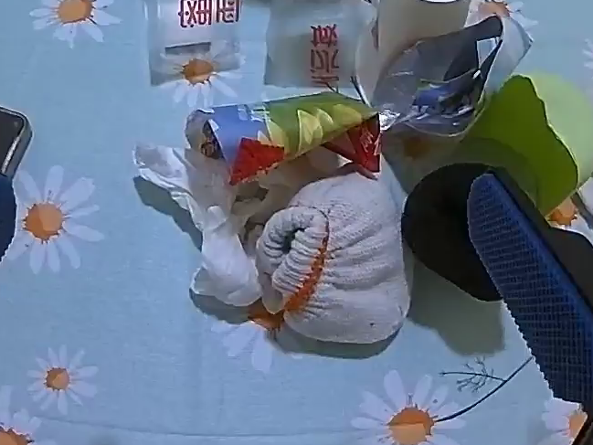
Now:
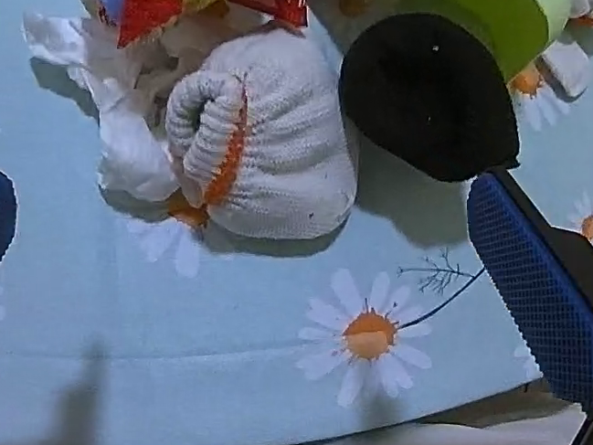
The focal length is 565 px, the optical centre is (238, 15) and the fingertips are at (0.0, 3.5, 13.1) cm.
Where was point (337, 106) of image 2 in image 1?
[399, 236]
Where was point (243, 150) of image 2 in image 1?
[322, 270]
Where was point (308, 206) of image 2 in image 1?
[369, 317]
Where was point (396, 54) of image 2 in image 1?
[450, 195]
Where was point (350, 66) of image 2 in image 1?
[412, 204]
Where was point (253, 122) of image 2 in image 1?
[332, 248]
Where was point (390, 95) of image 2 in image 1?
[444, 229]
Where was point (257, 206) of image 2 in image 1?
[328, 315]
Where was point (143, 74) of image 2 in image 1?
[237, 201]
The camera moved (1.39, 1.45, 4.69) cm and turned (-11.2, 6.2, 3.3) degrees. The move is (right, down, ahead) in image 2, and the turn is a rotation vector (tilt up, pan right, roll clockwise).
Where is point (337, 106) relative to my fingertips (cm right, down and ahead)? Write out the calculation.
In image 1: (399, 236)
Lens distortion: too large to triangulate
Depth ≈ 20.9 cm
Right of the camera = (x − centre x) × depth / focal length = (337 − 238) × 20.9 / 565 = 3.7 cm
Down from the camera = (y − centre y) × depth / focal length = (106 − 15) × 20.9 / 565 = 3.4 cm
From the fingertips = (right, down, depth) − fingertips = (3.7, 3.4, 20.9) − (0.0, 3.5, 13.1) = (3.7, -0.1, 7.8) cm
If I closed now, would that point be between the fingertips? no
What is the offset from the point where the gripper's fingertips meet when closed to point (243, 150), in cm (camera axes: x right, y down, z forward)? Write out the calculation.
In image 1: (322, 270)
Lens distortion: too large to triangulate
Depth ≈ 19.0 cm
Right of the camera ≈ 0.2 cm
Down from the camera ≈ 4.7 cm
From the fingertips = (right, down, depth) − fingertips = (0.2, 4.7, 19.0) − (0.0, 3.5, 13.1) = (0.2, 1.2, 5.9) cm
If I closed now, would that point be between the fingertips? no
